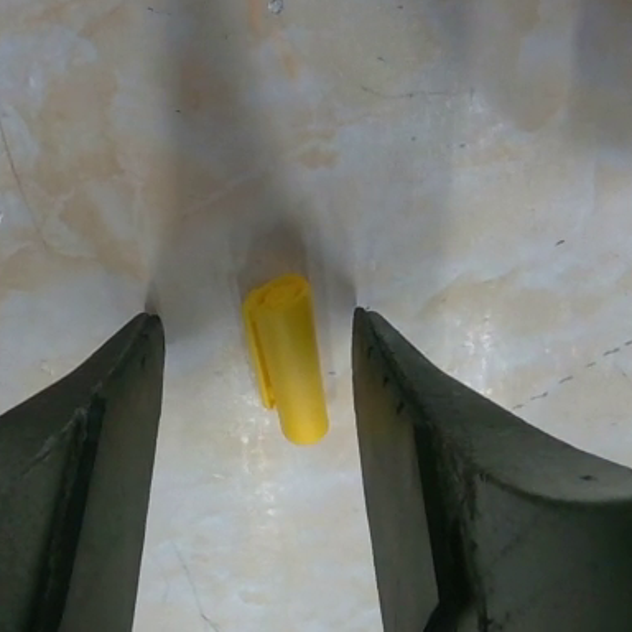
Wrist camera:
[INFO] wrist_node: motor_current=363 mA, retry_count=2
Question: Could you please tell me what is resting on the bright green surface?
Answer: The surface is actually a mottled pale cream and grey rather than bright green, and a small plastic-looking piece is resting on it.

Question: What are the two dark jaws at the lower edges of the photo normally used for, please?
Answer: Gripping and picking up objects

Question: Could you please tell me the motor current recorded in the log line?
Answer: The recorded motor current is 363 mA.

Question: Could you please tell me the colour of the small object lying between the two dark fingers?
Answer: Yellow

